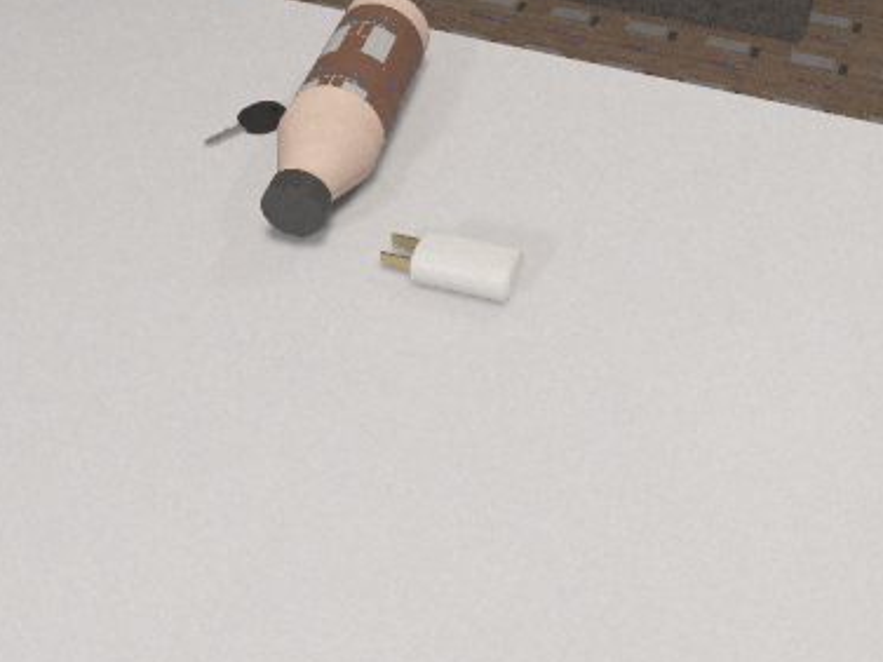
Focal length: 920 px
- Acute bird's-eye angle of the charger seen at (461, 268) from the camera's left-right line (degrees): 20°
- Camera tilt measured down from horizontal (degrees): 48°
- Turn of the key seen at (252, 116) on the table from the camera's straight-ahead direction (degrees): 35°
